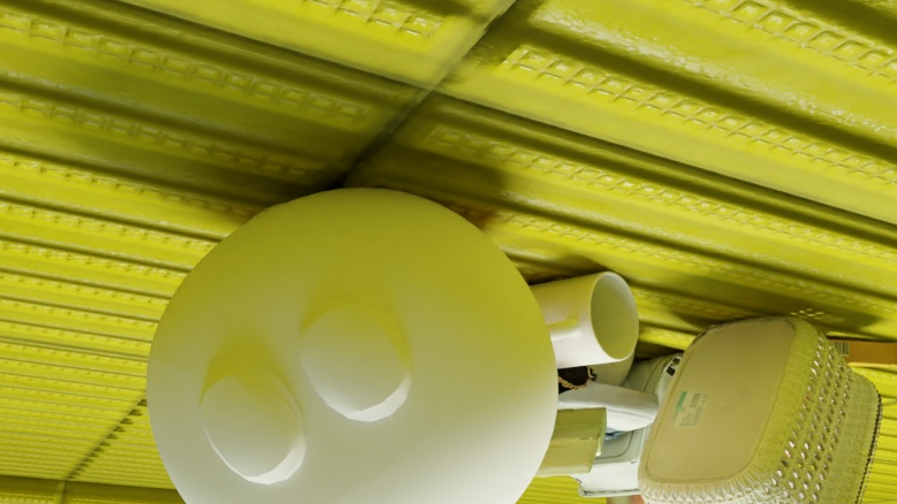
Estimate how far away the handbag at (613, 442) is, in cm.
117.2
